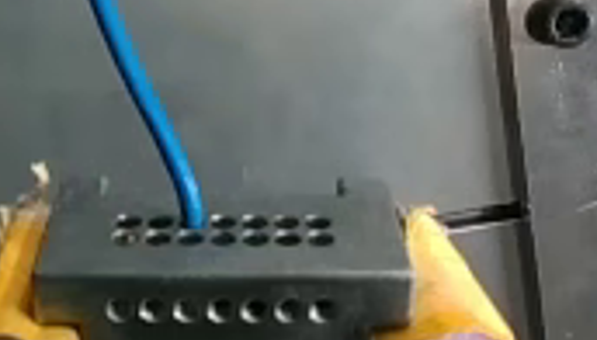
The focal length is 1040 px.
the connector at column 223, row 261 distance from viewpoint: 11.0 cm
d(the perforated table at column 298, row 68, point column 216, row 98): Perforated table not found
